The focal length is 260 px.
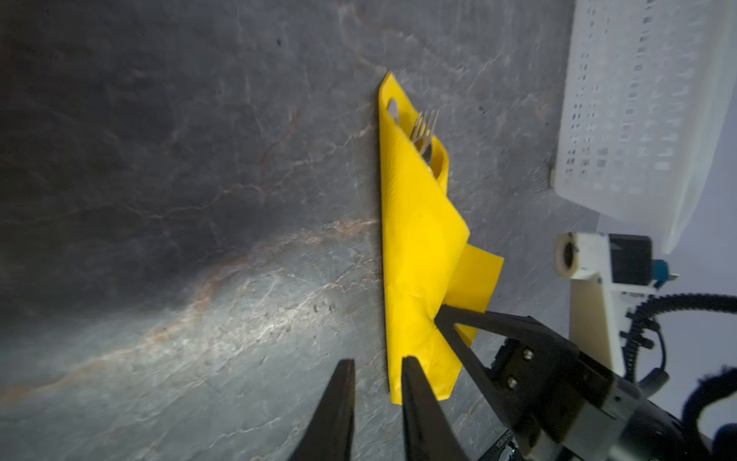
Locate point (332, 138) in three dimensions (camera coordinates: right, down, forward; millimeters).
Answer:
(-21, -42, 134)

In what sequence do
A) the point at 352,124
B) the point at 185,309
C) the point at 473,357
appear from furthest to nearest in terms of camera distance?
the point at 473,357 → the point at 352,124 → the point at 185,309

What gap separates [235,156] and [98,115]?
0.041 m

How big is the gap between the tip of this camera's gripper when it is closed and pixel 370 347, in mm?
90

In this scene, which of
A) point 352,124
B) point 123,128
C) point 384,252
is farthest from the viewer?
point 384,252

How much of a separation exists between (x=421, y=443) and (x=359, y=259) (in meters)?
0.105

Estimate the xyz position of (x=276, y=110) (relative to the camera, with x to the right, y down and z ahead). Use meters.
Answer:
(-0.043, -0.048, 0.116)

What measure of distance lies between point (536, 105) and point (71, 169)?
0.320 metres

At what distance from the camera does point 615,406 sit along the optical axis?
136 mm

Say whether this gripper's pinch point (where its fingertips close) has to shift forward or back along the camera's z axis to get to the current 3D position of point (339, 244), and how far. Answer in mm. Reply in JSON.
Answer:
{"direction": "forward", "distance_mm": 54}

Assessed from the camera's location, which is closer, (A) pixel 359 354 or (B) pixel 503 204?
(A) pixel 359 354

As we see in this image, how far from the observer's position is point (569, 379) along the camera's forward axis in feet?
0.529

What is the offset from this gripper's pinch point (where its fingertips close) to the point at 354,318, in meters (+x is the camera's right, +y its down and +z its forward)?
(-0.011, 0.004, 0.072)

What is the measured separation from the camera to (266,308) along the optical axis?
0.130 meters

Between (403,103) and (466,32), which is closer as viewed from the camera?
(403,103)

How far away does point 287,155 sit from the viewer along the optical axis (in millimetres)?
122

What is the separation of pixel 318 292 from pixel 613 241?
19.2 centimetres

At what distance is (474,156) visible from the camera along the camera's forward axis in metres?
0.208

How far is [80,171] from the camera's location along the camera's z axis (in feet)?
0.277

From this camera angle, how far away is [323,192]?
0.137 metres

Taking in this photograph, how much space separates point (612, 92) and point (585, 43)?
0.053 meters

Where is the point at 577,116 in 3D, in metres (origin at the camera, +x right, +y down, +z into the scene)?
(0.208, -0.104, 0.262)

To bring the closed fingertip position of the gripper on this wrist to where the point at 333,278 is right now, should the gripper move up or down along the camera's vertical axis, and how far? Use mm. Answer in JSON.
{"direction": "up", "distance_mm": 23}

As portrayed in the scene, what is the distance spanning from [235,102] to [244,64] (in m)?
0.015

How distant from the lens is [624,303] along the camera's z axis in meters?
0.184

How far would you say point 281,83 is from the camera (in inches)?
4.52
